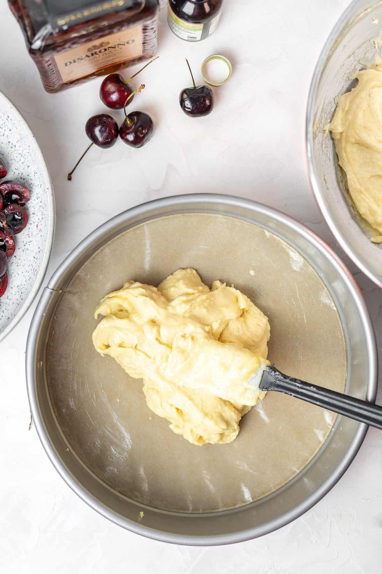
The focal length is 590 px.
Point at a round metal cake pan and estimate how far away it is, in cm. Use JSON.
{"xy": [284, 495], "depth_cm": 39.5}
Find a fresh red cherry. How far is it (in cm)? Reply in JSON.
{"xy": [99, 134], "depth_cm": 39.9}
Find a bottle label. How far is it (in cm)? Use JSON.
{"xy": [100, 53], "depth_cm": 36.8}
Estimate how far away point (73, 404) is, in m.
0.401
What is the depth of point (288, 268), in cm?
40.3
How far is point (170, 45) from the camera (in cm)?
41.4
